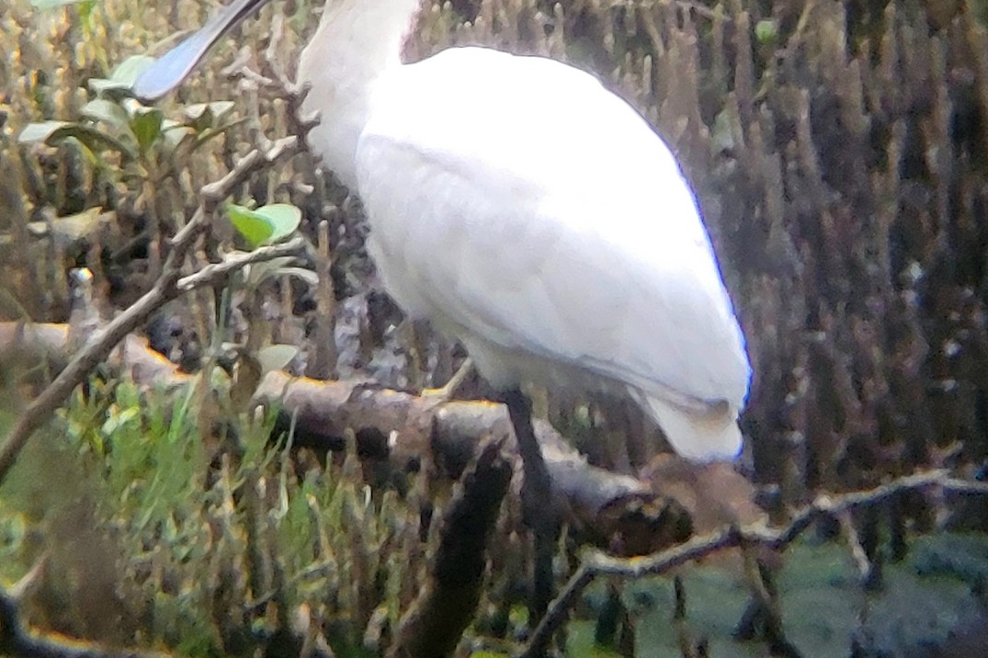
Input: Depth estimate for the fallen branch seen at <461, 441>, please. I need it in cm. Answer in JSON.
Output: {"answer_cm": 163.9}
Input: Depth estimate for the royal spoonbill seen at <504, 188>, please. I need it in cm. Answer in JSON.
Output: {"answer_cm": 167.0}
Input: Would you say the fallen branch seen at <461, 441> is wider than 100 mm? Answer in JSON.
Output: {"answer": false}
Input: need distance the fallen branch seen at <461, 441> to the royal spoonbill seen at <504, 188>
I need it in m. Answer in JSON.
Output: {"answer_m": 0.188}
